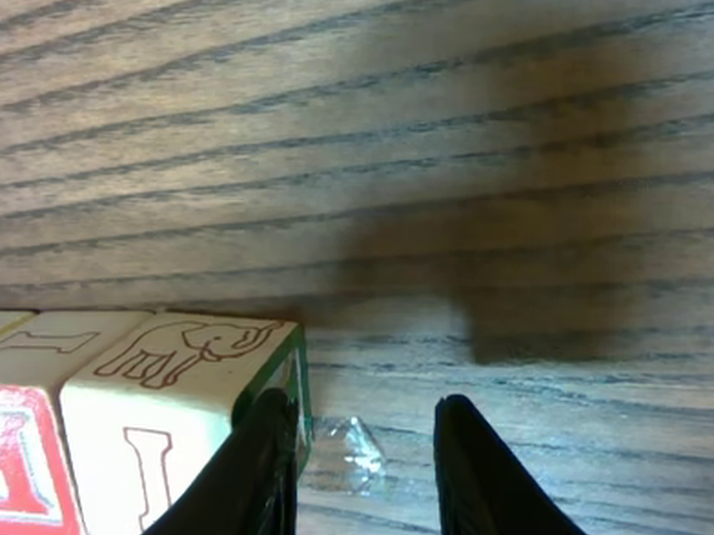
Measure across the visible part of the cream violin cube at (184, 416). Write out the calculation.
Physical size ≈ 4.1 cm
Edges: (67, 440), (307, 392)
Size in the image = √((307 − 67)² + (440 − 392)²) = 245 px
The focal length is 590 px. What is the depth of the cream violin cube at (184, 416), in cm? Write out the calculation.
Depth = focal length × physical size / size in the image = 590 × 4.1 / 245 = 9.9 cm
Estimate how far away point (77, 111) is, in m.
0.114
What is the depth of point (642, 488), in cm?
10.6
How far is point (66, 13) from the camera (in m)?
0.110
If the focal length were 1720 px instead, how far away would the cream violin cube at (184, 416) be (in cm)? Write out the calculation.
Depth = focal length × physical size / size in the image = 1720 × 4.1 / 245 = 28.8 cm
